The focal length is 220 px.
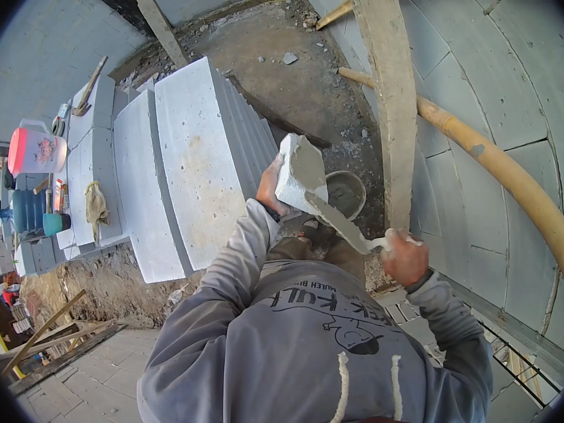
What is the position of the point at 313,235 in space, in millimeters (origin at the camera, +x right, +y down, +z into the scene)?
(180, 141, 1248)

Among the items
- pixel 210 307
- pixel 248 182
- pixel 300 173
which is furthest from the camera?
pixel 248 182

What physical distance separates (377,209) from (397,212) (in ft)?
1.692

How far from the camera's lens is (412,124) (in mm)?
502

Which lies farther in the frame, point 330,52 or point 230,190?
point 330,52

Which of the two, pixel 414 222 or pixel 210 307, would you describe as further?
pixel 414 222

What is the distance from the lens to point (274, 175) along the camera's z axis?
0.426 m

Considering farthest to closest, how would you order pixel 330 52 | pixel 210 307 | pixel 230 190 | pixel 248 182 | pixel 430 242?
pixel 330 52
pixel 430 242
pixel 248 182
pixel 230 190
pixel 210 307

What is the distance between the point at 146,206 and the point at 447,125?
840 mm

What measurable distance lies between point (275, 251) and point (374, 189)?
0.869 metres

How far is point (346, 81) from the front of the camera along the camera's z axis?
3.960 feet

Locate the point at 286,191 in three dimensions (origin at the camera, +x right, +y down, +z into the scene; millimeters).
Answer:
(8, -37, 392)

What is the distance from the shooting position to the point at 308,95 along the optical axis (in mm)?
1254

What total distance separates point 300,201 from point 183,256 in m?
0.349

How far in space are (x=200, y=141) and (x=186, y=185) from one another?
0.389ft

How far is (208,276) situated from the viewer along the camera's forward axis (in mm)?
350

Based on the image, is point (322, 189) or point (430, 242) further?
point (430, 242)

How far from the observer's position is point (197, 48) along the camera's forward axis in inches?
53.21

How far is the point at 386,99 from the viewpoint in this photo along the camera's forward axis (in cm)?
45.1

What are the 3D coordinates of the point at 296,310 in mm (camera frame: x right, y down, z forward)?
(19, 131, 267)

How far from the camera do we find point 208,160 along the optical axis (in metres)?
0.515

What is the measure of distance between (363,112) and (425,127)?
0.621m

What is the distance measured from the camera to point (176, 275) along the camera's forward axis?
54.3 centimetres
